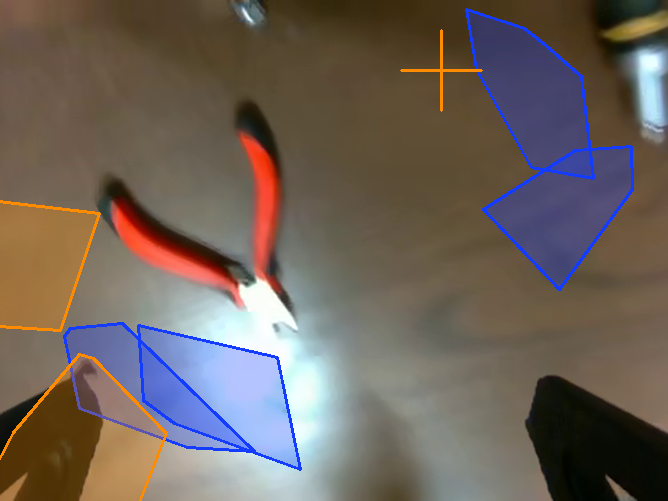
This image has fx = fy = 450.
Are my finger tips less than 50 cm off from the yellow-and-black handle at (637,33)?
Yes.
